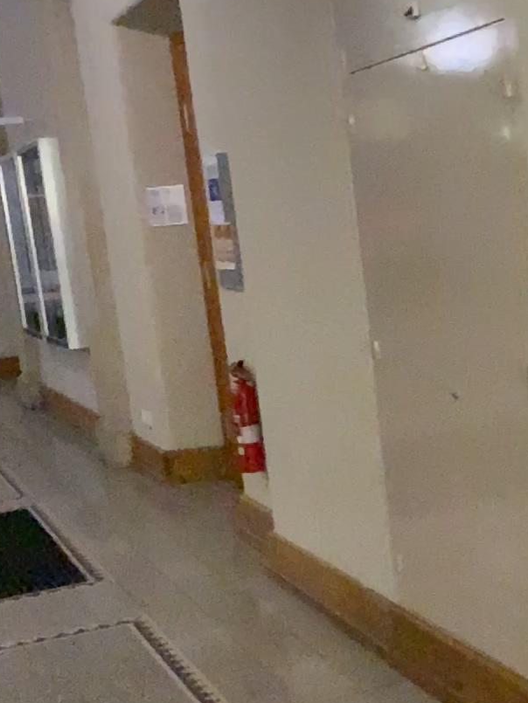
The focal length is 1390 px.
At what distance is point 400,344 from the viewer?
4.24 m

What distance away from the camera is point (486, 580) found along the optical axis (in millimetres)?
3862

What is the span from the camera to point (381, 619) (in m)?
4.67

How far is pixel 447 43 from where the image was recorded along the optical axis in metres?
3.66
